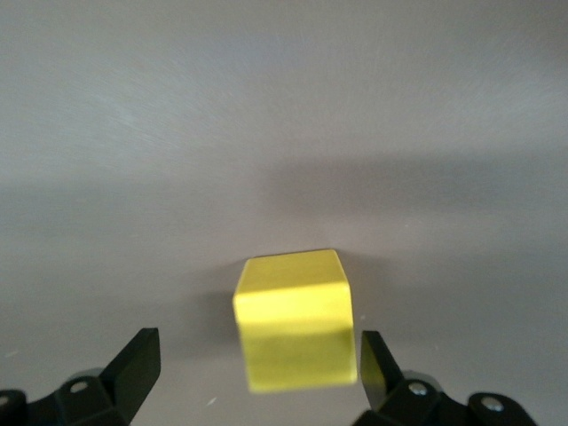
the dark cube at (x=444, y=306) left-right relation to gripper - Not in view.
